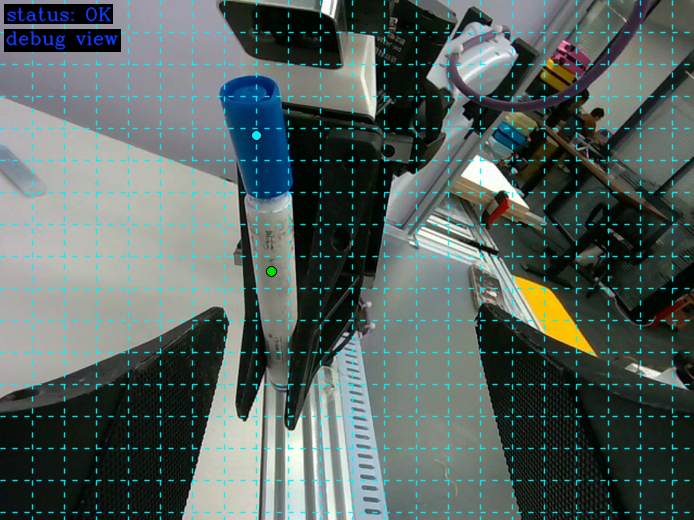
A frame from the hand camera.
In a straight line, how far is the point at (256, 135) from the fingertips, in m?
Looks like 0.069 m.
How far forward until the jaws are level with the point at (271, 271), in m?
0.009 m ahead.
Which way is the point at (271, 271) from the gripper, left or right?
left
